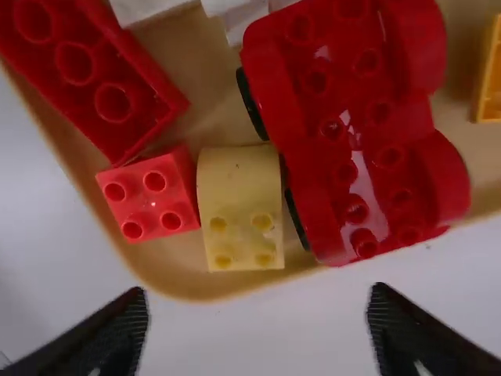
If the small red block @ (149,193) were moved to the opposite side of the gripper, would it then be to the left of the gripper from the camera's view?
no
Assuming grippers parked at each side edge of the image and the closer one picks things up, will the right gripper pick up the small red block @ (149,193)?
no
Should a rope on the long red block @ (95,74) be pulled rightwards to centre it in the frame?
yes
